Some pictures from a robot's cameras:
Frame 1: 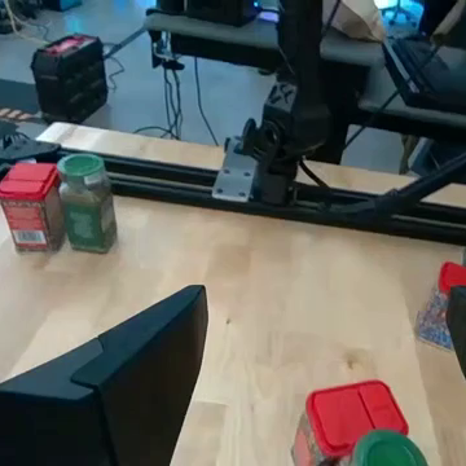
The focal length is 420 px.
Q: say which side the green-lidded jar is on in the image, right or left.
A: Left.
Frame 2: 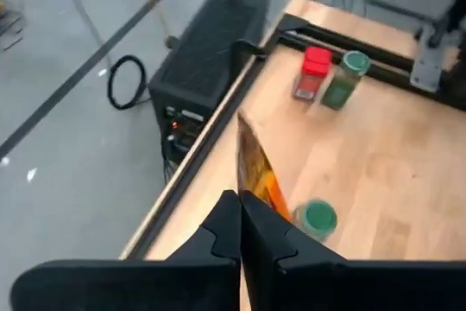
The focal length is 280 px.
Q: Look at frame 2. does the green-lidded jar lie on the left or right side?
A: Right.
